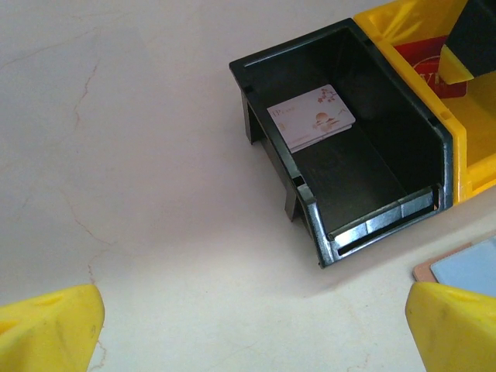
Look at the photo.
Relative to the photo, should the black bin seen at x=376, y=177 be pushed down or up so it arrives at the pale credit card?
up
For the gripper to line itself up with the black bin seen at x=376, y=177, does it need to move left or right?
right
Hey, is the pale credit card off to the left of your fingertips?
no
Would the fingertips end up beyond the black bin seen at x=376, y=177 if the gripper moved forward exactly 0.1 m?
no
